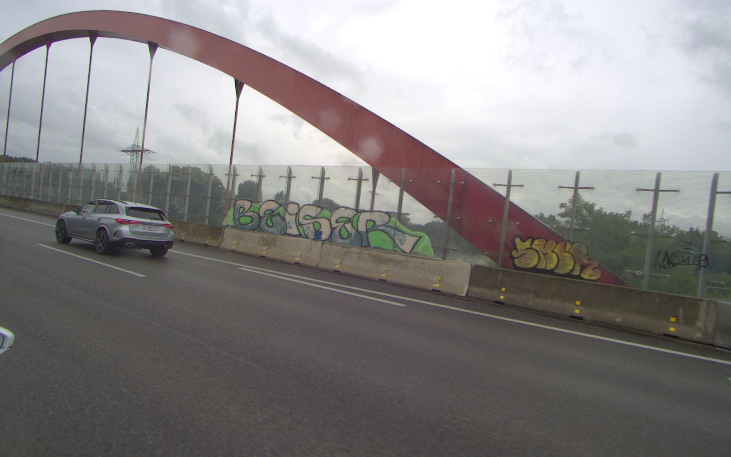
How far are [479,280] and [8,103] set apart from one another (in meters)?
56.0

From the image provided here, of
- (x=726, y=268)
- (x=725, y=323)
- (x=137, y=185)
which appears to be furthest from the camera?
(x=137, y=185)

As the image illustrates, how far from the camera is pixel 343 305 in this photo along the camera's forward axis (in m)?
8.13

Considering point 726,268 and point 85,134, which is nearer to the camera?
point 726,268

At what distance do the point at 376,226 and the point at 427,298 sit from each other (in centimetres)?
475

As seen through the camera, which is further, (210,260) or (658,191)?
(210,260)

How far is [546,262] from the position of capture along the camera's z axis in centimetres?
1168

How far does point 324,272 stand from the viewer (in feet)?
46.4

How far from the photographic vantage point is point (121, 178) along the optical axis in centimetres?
2597

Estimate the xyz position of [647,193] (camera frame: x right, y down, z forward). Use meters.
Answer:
(7.79, -1.21, 10.43)

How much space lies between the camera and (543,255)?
38.4 feet

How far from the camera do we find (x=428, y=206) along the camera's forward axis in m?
14.4

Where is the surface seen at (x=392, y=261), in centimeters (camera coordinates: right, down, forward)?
(90, 75, 1325)

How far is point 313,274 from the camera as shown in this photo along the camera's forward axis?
13.2 meters

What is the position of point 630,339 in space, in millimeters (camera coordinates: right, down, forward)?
(6015, 2217, 8587)

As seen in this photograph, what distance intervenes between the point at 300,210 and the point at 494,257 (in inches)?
340

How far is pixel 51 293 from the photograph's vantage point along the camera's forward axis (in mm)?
5892

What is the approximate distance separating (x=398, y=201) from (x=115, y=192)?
71.2 feet

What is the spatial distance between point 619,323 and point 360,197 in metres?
9.74

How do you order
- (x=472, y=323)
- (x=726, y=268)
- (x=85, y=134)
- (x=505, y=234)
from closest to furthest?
(x=472, y=323)
(x=726, y=268)
(x=505, y=234)
(x=85, y=134)

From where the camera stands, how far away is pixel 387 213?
48.0ft

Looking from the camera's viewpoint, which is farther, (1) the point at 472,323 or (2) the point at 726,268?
(2) the point at 726,268

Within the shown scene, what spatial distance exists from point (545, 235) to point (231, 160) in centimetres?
1714
